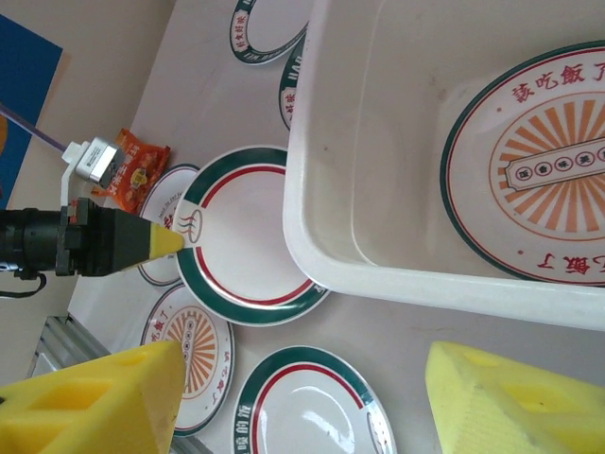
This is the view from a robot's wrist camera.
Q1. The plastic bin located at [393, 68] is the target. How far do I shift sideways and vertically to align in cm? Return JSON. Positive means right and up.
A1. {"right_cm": 6.0, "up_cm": 5.6}

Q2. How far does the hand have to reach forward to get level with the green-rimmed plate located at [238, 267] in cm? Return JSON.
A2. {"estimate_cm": 26.0}

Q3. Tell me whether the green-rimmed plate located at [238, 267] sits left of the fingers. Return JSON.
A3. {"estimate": true}

